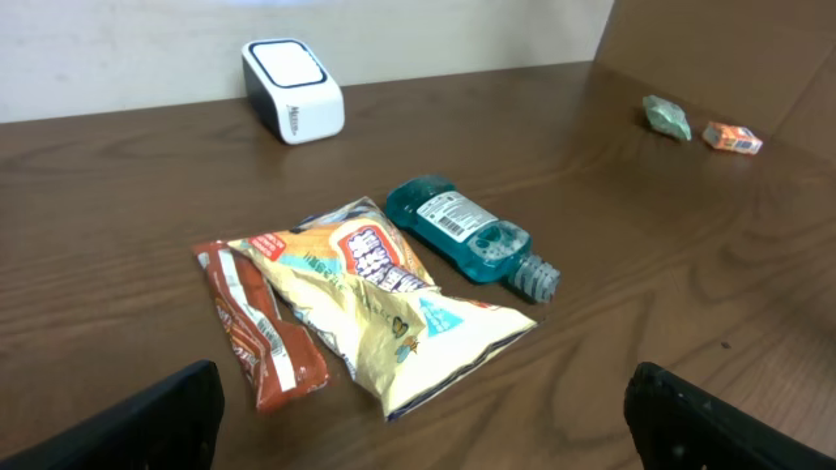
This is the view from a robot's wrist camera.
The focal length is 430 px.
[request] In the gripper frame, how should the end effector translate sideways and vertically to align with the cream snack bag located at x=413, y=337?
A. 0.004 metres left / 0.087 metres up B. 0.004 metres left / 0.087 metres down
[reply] B. 0.004 metres left / 0.087 metres down
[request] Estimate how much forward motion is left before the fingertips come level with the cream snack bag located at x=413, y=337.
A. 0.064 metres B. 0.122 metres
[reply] B. 0.122 metres
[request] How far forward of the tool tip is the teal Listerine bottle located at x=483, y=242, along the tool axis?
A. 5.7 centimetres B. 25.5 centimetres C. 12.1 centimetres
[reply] B. 25.5 centimetres
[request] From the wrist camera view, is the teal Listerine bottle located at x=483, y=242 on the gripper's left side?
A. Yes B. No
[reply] B. No
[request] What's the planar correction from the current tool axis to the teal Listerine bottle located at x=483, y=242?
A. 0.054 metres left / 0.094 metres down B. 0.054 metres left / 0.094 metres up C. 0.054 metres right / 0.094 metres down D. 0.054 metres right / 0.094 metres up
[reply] C. 0.054 metres right / 0.094 metres down
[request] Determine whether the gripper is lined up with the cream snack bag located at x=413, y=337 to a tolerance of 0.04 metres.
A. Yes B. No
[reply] B. No
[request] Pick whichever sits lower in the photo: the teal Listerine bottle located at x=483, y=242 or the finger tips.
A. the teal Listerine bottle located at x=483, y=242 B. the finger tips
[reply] B. the finger tips
